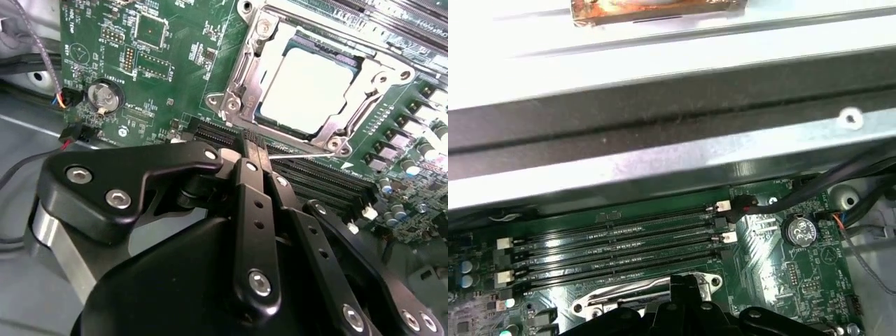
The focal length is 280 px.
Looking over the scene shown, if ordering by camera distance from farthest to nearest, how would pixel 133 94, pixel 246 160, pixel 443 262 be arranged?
pixel 443 262 > pixel 133 94 > pixel 246 160

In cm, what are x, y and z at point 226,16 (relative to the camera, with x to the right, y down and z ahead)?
(0.2, -7.8, 14.3)

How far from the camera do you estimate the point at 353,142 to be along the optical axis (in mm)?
180

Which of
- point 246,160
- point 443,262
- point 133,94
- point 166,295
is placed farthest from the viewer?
point 443,262

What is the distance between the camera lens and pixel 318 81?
0.150 meters

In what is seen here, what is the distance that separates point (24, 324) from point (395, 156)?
0.222 metres

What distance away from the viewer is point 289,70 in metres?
0.149

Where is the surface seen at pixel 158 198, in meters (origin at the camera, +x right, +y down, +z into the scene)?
(-0.024, 0.012, 0.101)

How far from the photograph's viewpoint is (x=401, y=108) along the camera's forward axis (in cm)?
16.2

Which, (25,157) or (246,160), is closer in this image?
(246,160)

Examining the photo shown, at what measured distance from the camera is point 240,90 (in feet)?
0.534

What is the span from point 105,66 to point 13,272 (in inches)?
4.73

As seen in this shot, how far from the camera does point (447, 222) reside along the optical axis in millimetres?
203

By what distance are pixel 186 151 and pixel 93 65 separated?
0.105 meters

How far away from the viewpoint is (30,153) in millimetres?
181

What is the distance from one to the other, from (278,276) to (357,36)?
12.9 centimetres

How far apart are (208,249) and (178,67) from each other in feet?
0.396

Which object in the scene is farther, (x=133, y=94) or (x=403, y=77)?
(x=133, y=94)

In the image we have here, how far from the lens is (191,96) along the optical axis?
17.4cm

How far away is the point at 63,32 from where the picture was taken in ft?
0.517

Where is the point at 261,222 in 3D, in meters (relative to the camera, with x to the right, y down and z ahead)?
(0.012, 0.018, 0.086)

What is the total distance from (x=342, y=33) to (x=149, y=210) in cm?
12.6
